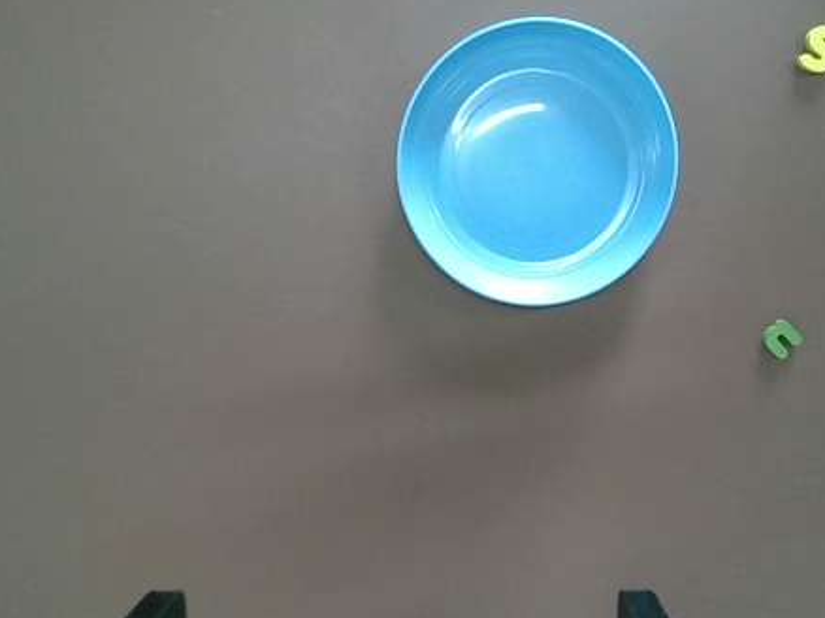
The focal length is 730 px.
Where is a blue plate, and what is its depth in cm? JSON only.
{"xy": [535, 161], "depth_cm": 52.5}
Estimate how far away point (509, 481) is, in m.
0.576
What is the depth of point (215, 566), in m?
0.585
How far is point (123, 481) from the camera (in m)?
0.570
